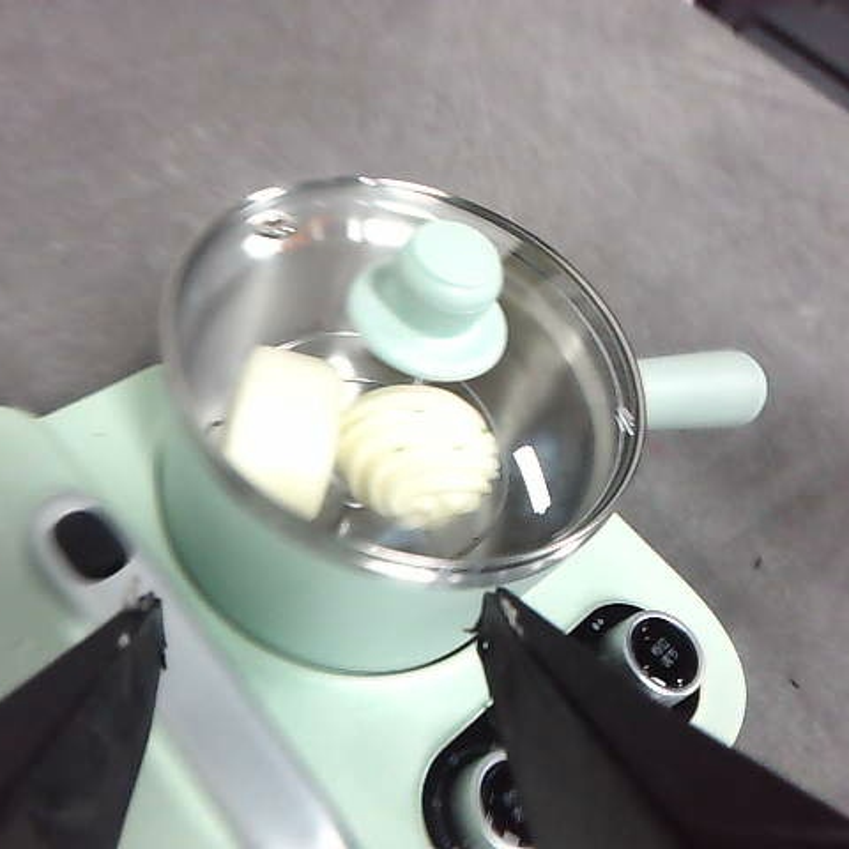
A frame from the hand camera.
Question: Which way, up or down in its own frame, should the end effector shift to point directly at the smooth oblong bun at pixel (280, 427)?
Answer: down

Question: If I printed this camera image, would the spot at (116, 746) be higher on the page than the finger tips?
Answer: no

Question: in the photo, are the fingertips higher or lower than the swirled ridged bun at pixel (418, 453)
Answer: lower

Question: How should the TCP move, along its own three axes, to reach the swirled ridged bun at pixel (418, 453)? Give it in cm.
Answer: right 3.1 cm, then down 3.3 cm, then forward 14.5 cm

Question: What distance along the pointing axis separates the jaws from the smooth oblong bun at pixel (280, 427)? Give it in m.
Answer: 0.140 m

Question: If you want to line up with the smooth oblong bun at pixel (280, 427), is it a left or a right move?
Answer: left

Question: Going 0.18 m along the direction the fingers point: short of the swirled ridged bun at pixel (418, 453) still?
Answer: no

